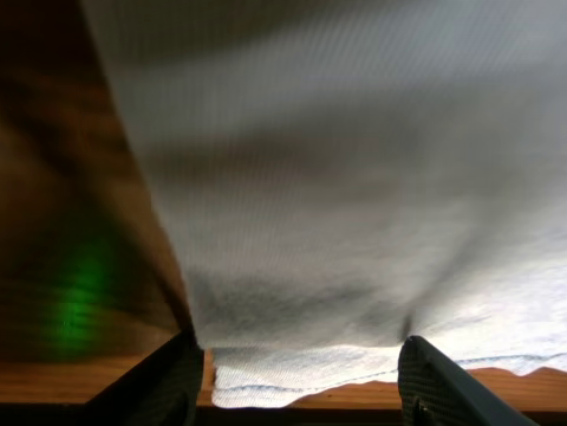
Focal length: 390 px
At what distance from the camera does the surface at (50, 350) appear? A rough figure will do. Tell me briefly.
Depth: 96 mm.
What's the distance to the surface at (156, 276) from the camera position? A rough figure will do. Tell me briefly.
About 74 mm.
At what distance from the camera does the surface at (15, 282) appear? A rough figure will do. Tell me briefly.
71 mm or so.
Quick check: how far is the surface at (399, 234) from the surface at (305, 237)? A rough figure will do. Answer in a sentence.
I get 18 mm.
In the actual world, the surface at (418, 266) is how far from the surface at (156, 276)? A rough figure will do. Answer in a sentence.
I get 53 mm.
